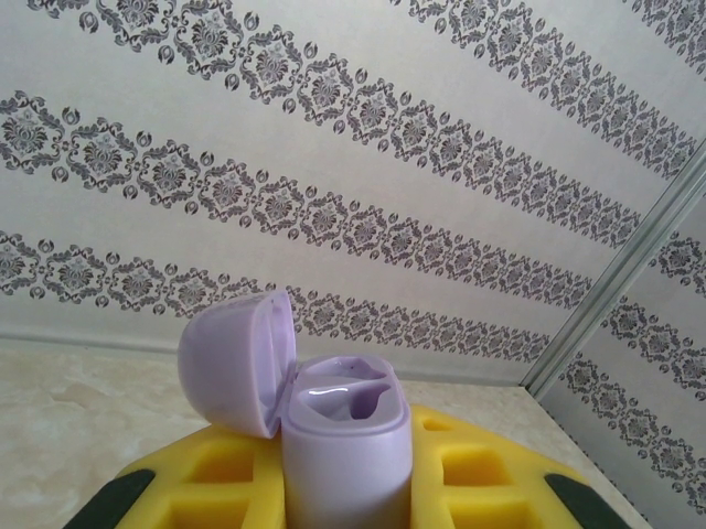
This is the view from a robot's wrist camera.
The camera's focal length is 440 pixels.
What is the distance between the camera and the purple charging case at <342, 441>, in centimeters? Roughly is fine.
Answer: The camera is 6 cm from the purple charging case at <342, 441>.
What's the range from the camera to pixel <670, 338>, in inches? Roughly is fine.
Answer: 28 in.
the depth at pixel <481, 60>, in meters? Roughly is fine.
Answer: 0.49 m.
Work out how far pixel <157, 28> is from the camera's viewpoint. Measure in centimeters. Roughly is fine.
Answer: Around 37 cm.
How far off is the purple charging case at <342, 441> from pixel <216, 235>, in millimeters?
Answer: 450 mm
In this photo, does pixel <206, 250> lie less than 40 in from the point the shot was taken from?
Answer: yes
